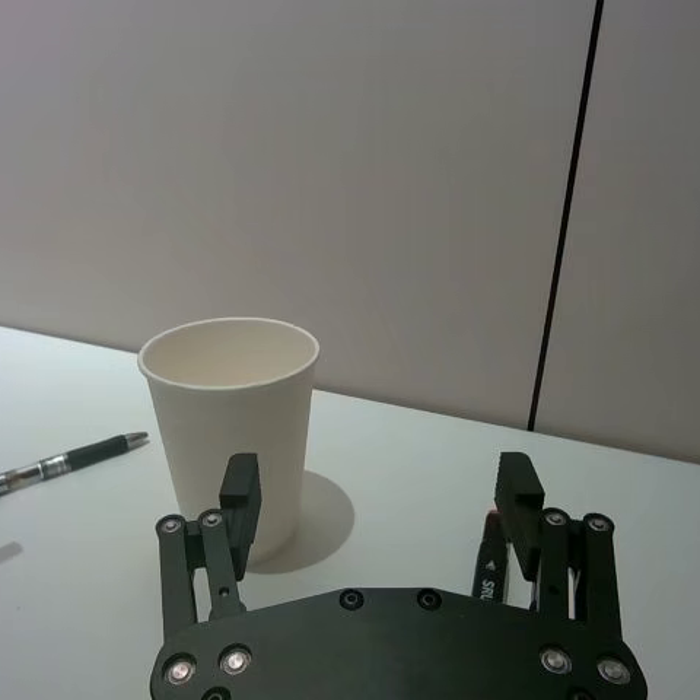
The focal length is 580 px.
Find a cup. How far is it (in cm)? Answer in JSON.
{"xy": [231, 439], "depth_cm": 26.2}
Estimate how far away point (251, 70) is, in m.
0.410
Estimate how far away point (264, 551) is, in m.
0.304
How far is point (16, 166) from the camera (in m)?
0.524
